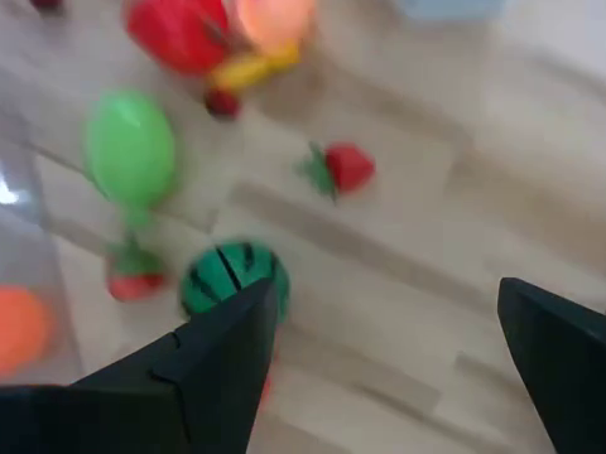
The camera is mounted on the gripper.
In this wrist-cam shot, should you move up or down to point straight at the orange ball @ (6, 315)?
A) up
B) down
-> B) down
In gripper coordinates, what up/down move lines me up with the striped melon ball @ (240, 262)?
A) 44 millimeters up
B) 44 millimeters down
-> B) 44 millimeters down
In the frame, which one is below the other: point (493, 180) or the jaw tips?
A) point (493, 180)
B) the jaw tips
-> B) the jaw tips
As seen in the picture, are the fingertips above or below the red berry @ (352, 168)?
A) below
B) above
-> A) below
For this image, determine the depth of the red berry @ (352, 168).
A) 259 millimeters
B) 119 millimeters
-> A) 259 millimeters
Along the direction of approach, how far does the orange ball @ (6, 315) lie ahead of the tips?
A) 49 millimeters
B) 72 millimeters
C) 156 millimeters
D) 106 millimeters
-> D) 106 millimeters
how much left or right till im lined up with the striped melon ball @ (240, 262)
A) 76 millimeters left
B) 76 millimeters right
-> A) 76 millimeters left
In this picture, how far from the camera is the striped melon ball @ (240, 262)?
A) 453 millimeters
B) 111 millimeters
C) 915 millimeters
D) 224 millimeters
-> D) 224 millimeters
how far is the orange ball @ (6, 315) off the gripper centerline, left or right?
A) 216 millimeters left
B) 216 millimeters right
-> A) 216 millimeters left
